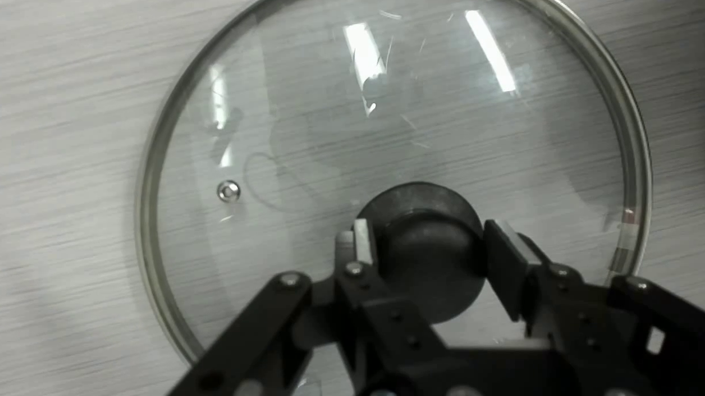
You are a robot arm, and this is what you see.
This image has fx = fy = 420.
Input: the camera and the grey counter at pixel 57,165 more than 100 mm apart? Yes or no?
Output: yes
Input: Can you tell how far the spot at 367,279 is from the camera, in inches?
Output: 4.8 in, roughly.
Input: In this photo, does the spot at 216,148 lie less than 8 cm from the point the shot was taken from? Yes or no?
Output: no
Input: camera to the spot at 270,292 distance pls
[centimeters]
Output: Roughly 11.2 cm.
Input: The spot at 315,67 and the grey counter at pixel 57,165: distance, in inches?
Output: Somewhere around 5.3 in.
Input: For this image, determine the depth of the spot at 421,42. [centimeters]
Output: Approximately 20.6 cm.
